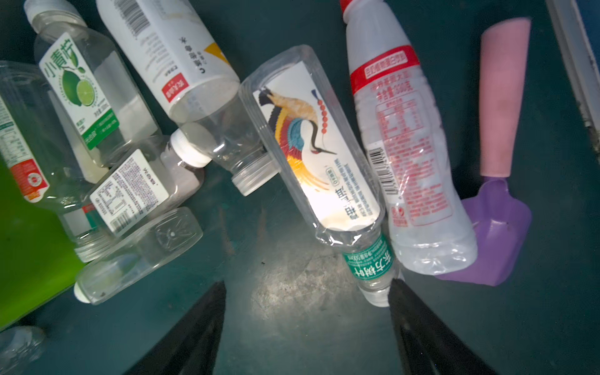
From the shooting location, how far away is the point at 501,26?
5.58 inches

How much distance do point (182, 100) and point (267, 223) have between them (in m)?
0.139

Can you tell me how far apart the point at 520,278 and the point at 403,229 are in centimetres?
14.3

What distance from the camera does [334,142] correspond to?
0.140 meters

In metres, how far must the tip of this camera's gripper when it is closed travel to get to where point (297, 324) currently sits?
0.197

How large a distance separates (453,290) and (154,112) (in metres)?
0.360

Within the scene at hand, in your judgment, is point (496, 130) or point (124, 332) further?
point (124, 332)

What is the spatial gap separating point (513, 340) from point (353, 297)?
0.150m

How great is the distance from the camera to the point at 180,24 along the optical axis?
0.157 m

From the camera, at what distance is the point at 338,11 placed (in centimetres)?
18.1

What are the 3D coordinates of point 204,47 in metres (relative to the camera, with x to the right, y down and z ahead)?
(-0.075, -0.090, 0.163)

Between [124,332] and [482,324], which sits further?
[124,332]

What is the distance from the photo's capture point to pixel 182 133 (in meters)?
0.189

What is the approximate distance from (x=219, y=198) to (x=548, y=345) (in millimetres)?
347

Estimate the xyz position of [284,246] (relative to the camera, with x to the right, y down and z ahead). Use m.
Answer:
(-0.019, 0.078, 0.236)

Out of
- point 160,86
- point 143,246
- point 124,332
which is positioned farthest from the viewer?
point 124,332

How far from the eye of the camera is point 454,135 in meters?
0.180

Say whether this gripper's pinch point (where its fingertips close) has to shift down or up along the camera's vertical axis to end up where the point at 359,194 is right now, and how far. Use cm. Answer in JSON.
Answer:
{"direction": "up", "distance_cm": 3.6}

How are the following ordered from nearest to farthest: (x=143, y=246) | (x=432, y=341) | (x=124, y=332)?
(x=432, y=341), (x=143, y=246), (x=124, y=332)

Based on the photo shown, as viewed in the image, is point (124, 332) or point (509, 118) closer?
point (509, 118)

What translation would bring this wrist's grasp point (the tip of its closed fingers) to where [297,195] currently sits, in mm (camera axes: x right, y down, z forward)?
(-3, -34, 64)

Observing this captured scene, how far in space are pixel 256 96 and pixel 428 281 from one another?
0.225 m

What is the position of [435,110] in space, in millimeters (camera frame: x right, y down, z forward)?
(87, -38, 138)

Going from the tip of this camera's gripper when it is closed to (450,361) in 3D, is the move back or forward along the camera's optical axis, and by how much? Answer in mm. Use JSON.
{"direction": "back", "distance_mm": 39}

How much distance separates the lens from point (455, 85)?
17.3cm

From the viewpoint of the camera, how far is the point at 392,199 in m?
0.146

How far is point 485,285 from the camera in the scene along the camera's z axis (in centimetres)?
19.8
